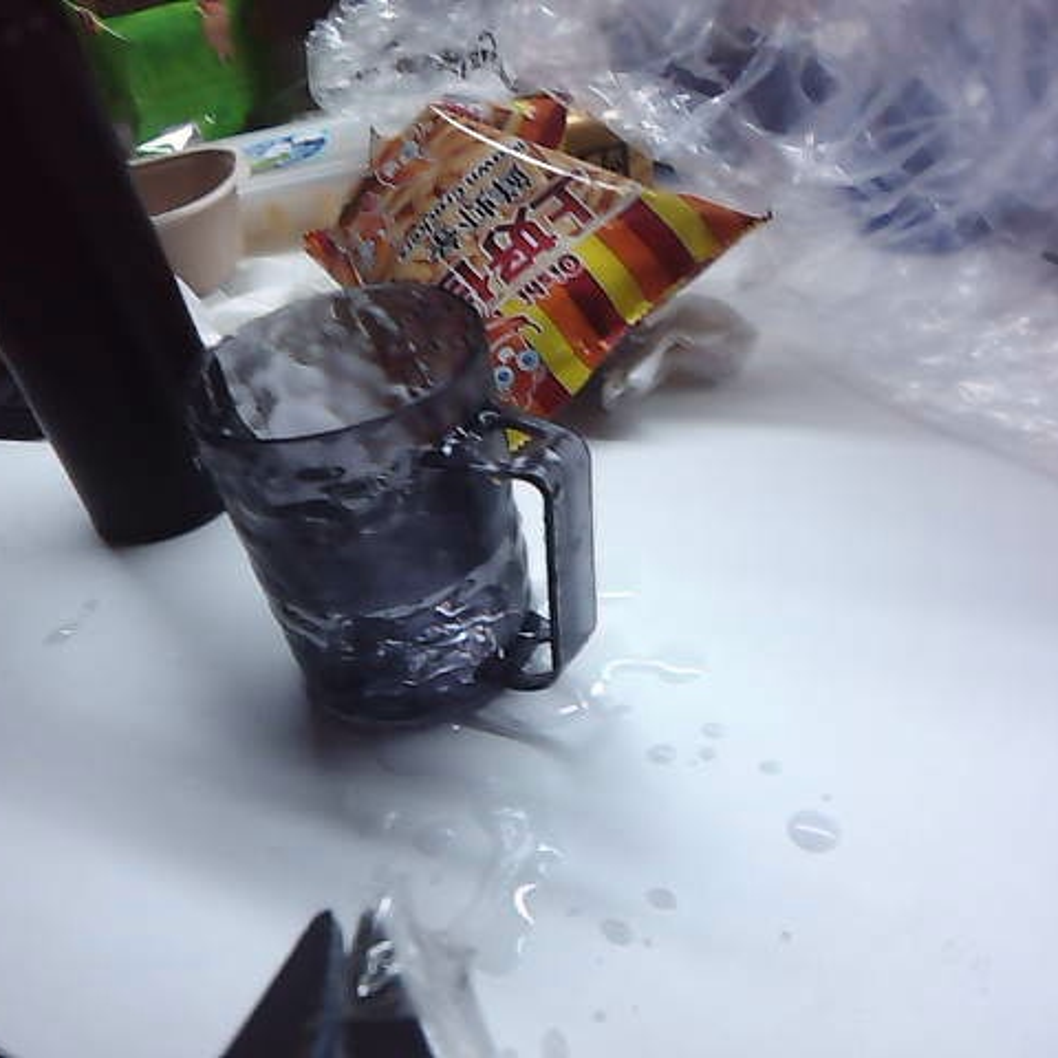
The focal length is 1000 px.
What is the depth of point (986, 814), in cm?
22.0
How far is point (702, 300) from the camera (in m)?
0.369
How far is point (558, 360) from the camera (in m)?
0.363
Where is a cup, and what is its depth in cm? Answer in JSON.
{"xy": [364, 457], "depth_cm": 22.0}
